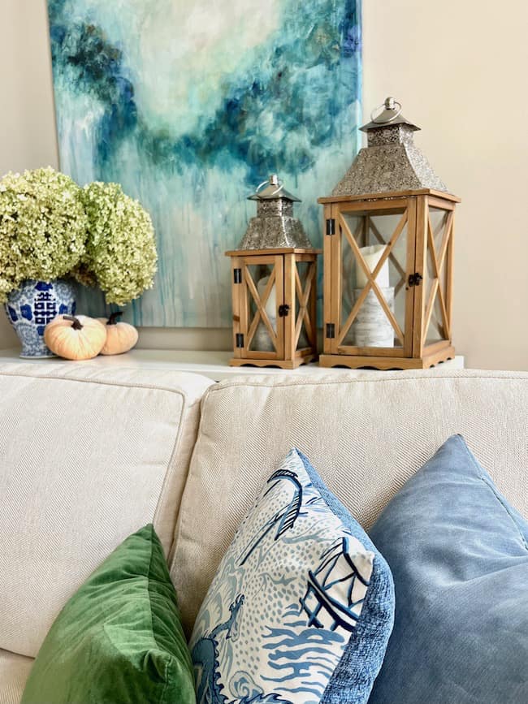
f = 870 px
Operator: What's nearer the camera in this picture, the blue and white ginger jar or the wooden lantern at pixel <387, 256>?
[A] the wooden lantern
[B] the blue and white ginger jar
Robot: A
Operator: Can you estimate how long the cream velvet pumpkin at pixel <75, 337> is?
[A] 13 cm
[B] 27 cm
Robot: A
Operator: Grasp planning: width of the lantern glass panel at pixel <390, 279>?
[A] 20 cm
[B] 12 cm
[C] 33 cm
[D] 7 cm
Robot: B
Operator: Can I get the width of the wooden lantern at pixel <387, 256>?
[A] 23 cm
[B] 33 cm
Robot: A
